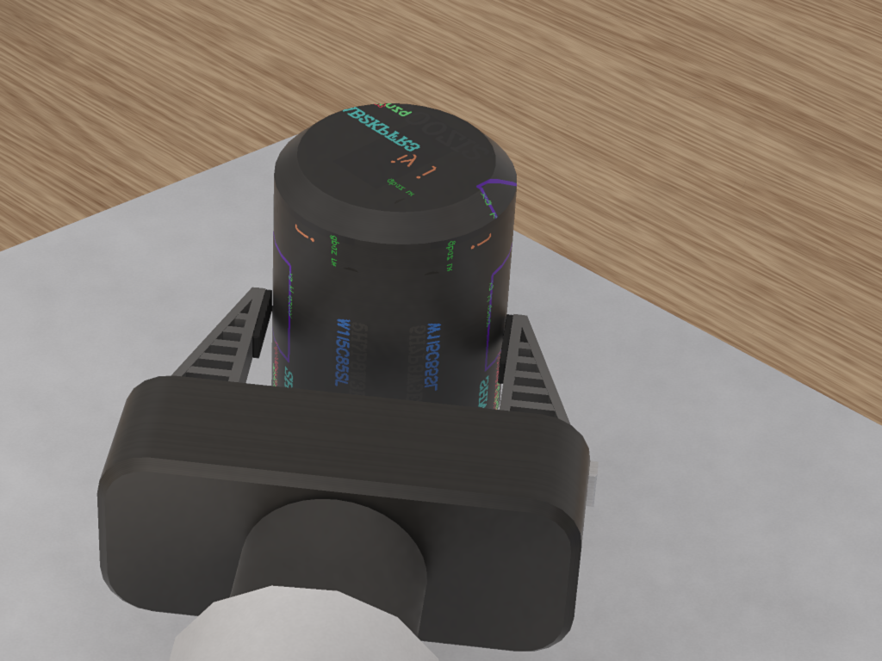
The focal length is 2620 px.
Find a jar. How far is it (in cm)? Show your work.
Position in the image: (392, 256)
Endpoints: (273, 242), (510, 261)
Size in pixels = sqrt((510 - 273)**2 + (261 - 242)**2) = 238 px
Real size ~ 6.4 cm
Distance = focal length * real size / size in pixels = 2620 * 6.4 / 238 = 70.5 cm
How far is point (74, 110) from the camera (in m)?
2.977
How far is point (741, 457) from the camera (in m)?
0.878
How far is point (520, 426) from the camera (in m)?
0.647
